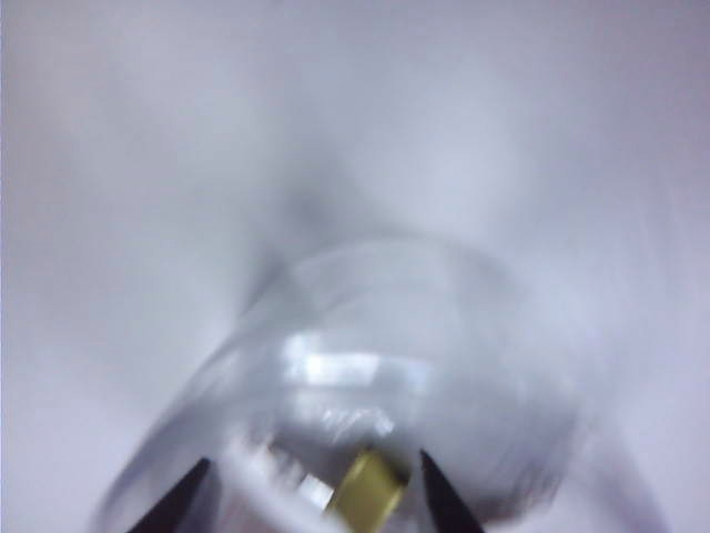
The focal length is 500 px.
1. If I'm looking through this camera, how far away is the surface at (348, 101)? Measure in meters. Digits only.
0.113
2. Of the two, the surface at (142, 385) and the surface at (191, 140), which one is farther back?
surface at (142, 385)
3. distance from camera to the surface at (240, 70)? Measure in meters. Digits only.
0.114
4. I'm trying to tell which is farther from the camera, the surface at (229, 171) or the surface at (200, 415).
surface at (200, 415)
5. Is the surface at (59, 464) nearer than 0.09 meters to the camera or not? Return a boolean.
false
